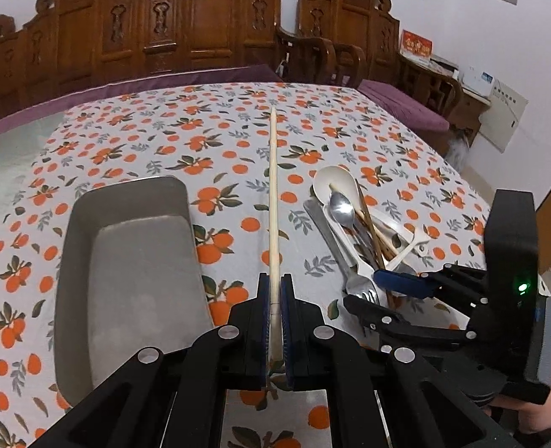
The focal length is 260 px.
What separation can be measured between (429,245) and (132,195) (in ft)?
1.19

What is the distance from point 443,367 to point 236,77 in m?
1.18

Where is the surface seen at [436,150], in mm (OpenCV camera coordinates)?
(824, -369, 1100)

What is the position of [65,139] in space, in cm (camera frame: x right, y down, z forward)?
(-42.0, -16.6, 37.1)

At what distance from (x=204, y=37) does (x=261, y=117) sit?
90.3cm

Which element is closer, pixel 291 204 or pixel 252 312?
pixel 252 312

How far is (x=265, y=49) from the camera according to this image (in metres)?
1.09

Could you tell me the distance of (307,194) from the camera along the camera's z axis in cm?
33.4

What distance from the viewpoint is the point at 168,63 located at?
0.98 meters

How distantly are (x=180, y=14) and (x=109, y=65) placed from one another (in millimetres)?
413

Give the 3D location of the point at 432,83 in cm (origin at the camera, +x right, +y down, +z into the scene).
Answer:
(88.1, -77.8, 109.1)

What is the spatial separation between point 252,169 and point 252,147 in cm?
6.1

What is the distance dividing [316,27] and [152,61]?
2.871ft

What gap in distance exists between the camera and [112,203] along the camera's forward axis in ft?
0.77

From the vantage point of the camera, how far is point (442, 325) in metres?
0.22

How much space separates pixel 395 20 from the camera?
113.2 centimetres

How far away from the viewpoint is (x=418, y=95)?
1.21 m

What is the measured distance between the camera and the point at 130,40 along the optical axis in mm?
851

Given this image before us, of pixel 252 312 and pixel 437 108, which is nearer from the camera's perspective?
pixel 252 312

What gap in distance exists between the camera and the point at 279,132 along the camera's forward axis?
0.44 metres

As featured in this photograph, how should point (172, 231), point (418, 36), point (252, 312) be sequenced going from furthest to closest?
point (418, 36) → point (172, 231) → point (252, 312)

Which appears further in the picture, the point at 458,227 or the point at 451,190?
the point at 451,190

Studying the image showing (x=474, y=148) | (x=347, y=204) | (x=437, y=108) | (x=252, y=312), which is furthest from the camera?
(x=474, y=148)
